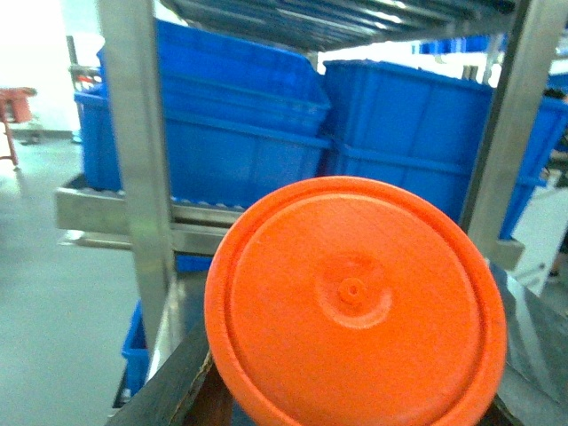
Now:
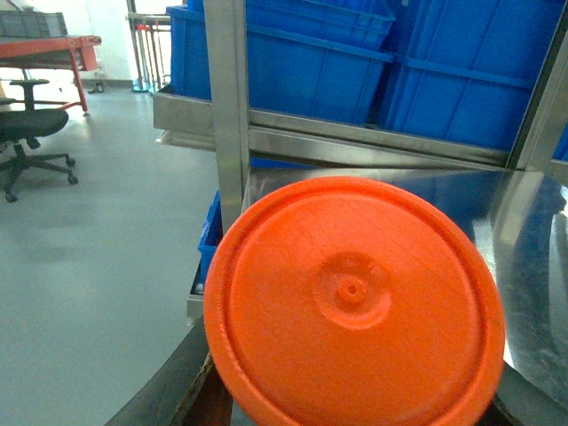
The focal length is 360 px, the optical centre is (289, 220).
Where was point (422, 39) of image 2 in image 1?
[358, 128]
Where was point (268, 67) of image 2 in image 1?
[196, 155]
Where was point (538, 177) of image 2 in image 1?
[484, 265]
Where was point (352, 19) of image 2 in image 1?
[286, 106]
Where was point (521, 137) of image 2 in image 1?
[464, 223]
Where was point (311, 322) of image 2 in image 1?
moved
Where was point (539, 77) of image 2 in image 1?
[475, 167]
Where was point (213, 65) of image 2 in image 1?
[125, 164]
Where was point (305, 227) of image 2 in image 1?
moved
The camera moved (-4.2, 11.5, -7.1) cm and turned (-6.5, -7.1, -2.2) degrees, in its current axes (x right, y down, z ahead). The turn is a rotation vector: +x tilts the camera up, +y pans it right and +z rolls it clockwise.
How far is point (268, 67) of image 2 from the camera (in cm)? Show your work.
Same point in image 1: (196, 155)
Lens distortion: small
Corrected for the turn = (196, 155) rotated by (6.5, 7.1, 2.2) degrees = (244, 111)
Shift in y = 111 - 67 = 44 px
Pixels from centre = 111 - 220 = -109 px
Depth = (focal length * move down - pixels from centre * move ahead) / shift = (360 * 11.5 - (-109) * (-7.1)) / 44 = (4140 - 773.9) / 44 = 3366.1 / 44 = 76.5 cm
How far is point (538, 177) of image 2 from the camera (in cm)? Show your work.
Same point in image 1: (484, 265)
Lens distortion: small
Corrected for the turn = (484, 265) rotated by (6.5, 7.1, 2.2) degrees = (543, 235)
Shift in y = 235 - 177 = 58 px
Pixels from centre = 235 - 220 = 15 px
Depth = (focal length * move down - pixels from centre * move ahead) / shift = (360 * 11.5 - 15 * (-7.1)) / 58 = (4140 - (-106.5)) / 58 = 4246.5 / 58 = 73.2 cm
